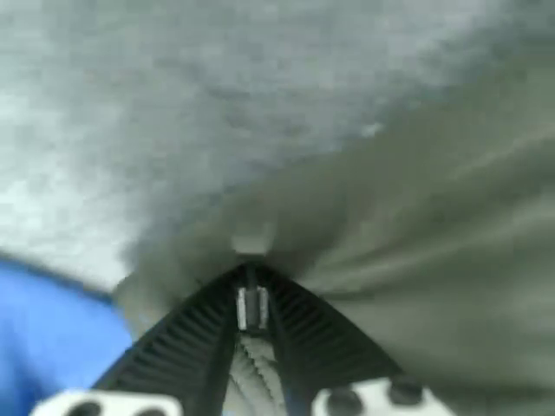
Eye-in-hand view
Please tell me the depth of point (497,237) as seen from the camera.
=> 120 mm.
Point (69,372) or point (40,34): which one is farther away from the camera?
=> Point (69,372).
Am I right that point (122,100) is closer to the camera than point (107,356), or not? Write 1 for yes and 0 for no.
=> 1
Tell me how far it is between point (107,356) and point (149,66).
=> 95 mm.
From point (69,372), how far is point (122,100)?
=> 94 mm.
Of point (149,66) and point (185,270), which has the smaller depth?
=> Point (149,66).
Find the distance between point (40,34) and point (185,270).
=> 72 mm.
